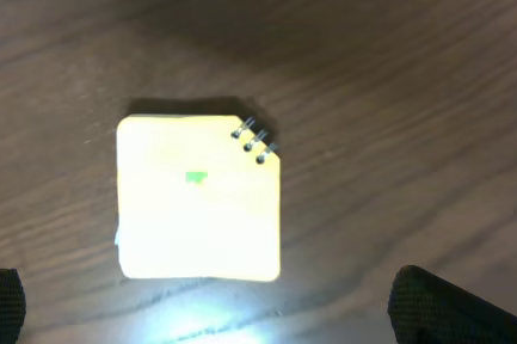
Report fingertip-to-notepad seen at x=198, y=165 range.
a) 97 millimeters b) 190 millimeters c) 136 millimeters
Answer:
a)
